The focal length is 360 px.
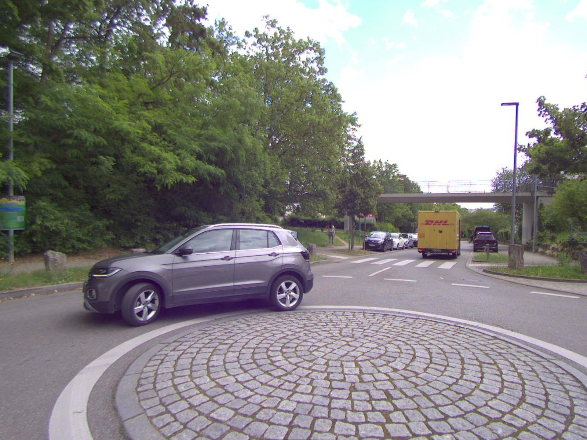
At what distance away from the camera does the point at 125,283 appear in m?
5.71

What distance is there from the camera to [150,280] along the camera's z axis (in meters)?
5.95

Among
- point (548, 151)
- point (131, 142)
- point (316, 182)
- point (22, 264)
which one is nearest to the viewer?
point (22, 264)

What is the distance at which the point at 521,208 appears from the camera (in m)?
38.7

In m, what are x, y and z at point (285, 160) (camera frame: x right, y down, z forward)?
(-0.56, -4.05, 25.83)

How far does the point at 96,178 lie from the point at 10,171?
14.3ft

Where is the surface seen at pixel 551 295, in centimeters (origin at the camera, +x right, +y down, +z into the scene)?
(605, 171, 838)

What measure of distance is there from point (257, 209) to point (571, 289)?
16.5 metres

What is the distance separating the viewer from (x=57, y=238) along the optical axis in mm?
12505

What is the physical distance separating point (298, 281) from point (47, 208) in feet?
30.0

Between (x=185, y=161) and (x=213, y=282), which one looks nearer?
(x=213, y=282)

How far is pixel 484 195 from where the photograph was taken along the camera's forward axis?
119 feet

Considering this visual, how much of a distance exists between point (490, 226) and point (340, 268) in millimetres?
71451

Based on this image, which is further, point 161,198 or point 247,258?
point 161,198

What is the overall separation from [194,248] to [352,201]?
57.0 ft

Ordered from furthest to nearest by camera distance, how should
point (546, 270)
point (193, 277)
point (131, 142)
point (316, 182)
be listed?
point (316, 182)
point (131, 142)
point (546, 270)
point (193, 277)

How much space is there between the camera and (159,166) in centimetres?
1316

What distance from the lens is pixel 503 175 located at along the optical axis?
42.9m

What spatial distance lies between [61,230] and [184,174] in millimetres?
4523

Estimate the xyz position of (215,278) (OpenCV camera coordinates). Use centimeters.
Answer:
(-136, 98, 630)

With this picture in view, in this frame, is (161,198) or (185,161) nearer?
(185,161)

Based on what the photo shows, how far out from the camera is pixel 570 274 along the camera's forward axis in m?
10.9

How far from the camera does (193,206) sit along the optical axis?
17614 mm
